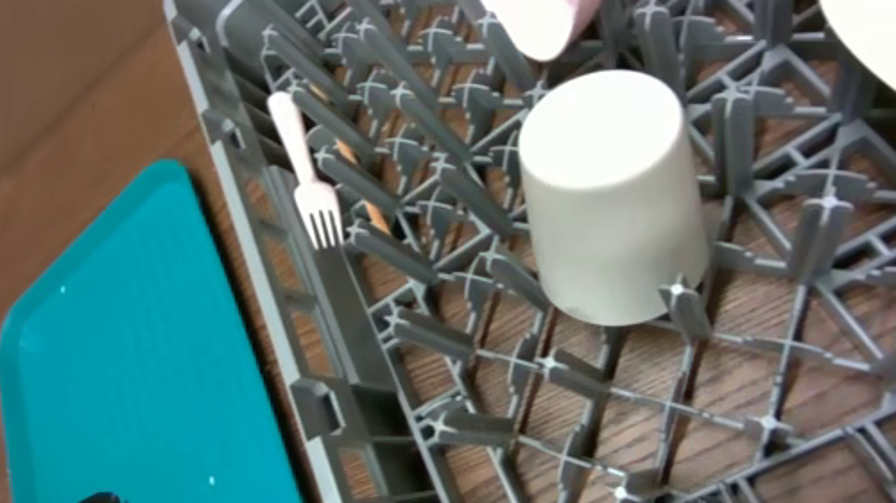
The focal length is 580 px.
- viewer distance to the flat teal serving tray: 475 millimetres
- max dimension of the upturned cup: 102 millimetres
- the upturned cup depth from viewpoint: 201 millimetres
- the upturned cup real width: 61 millimetres
